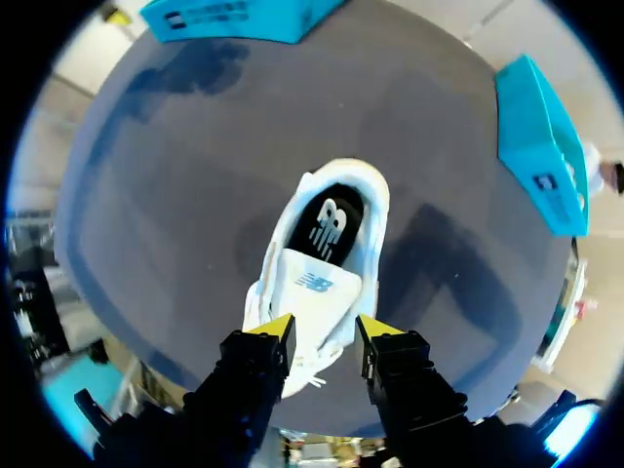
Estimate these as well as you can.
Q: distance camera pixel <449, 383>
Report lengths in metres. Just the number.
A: 0.297
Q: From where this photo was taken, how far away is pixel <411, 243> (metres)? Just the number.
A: 0.258
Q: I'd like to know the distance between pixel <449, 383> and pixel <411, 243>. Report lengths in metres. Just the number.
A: 0.340
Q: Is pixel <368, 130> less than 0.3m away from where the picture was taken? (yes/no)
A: Yes.
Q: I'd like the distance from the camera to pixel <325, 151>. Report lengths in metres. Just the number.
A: 0.236
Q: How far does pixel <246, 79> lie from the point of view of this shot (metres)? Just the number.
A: 0.214
